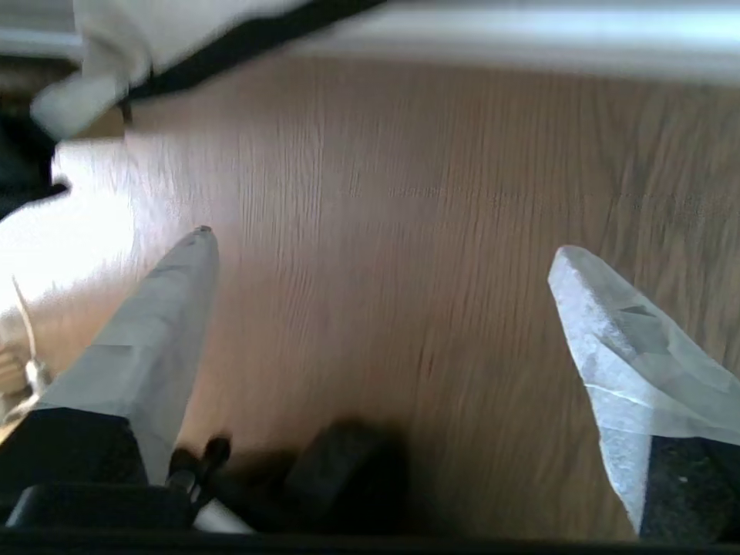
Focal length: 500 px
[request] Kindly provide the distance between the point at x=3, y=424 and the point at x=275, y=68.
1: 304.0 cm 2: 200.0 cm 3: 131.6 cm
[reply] 3: 131.6 cm
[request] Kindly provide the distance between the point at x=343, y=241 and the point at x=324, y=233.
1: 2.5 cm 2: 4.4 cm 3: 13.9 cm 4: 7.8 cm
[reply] 1: 2.5 cm
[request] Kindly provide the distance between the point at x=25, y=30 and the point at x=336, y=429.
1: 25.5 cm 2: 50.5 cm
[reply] 2: 50.5 cm
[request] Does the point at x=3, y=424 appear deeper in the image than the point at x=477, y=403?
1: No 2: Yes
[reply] 2: Yes
